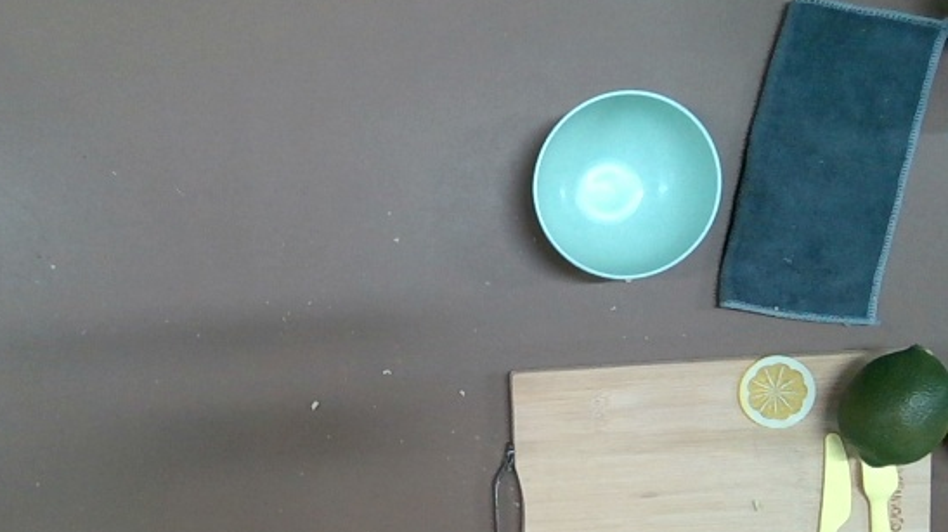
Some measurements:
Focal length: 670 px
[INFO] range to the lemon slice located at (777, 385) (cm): 52.2
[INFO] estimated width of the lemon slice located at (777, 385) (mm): 59
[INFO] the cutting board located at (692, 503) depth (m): 0.537
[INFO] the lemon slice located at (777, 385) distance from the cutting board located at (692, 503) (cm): 11.5
